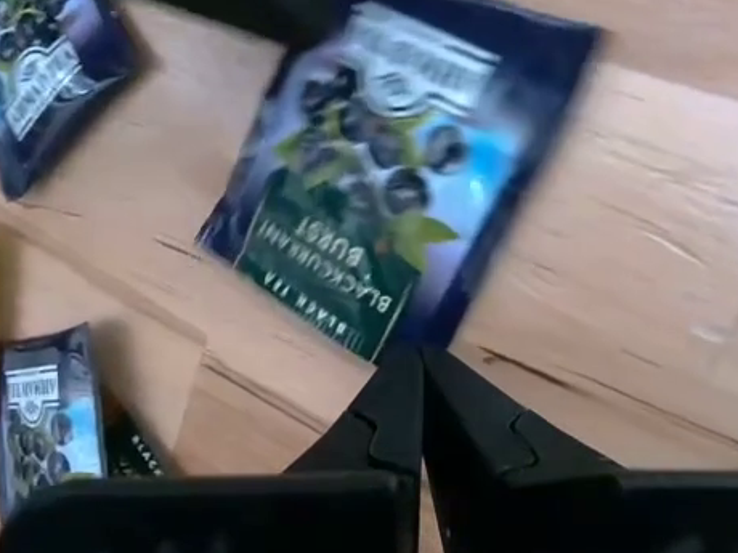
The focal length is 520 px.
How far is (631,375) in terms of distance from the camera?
0.289ft

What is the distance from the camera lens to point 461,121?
0.094 metres

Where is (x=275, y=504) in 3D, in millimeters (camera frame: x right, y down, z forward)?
(-6, 15, 35)

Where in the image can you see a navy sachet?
(392, 169)

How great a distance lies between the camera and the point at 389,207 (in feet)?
0.331

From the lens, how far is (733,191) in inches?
3.14

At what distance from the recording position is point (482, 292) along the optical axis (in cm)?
9.6

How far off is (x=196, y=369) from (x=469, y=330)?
0.065m

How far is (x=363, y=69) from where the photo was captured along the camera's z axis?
0.328ft

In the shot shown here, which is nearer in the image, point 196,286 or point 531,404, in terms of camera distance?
point 531,404

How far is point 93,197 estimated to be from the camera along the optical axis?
0.129 meters

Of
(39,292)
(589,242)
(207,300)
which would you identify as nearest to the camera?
(589,242)

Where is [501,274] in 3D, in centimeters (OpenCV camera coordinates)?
(2.4, 0.0, 9.4)

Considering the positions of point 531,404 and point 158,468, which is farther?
point 158,468

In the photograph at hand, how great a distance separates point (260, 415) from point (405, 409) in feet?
0.175

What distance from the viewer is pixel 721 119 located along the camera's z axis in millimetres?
79

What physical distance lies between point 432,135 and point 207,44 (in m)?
0.055
